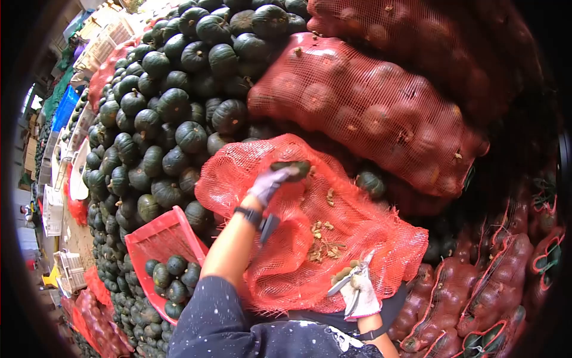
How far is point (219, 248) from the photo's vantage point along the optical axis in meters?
0.322

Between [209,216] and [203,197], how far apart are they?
13.1 cm

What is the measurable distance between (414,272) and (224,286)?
43.9 centimetres

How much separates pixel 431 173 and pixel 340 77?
1.123 ft

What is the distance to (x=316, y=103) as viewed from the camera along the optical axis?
0.425 meters

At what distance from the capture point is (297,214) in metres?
0.433

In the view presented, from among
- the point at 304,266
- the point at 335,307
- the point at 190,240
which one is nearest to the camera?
the point at 335,307

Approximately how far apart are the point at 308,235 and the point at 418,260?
0.979 feet

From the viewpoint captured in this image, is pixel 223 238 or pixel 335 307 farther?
pixel 335 307

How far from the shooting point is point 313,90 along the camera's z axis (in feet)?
1.380

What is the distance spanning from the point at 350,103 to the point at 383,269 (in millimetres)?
423

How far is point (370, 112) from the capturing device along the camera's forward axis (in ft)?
1.299

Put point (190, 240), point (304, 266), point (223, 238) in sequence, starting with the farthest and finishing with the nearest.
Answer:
point (304, 266), point (190, 240), point (223, 238)

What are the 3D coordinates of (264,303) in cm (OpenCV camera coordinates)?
(-6.7, 30.4, 35.7)

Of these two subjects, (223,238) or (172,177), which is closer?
(223,238)

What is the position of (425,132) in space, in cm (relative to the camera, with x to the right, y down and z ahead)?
(32.9, -10.5, 35.4)

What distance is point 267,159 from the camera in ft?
1.427

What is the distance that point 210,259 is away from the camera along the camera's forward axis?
1.011ft

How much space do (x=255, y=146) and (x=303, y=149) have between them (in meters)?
0.119

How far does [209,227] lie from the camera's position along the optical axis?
60.1 centimetres

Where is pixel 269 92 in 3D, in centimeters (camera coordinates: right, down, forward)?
(-6.2, -23.0, 46.9)

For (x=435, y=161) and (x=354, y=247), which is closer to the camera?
(x=435, y=161)

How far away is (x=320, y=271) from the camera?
46.4 centimetres
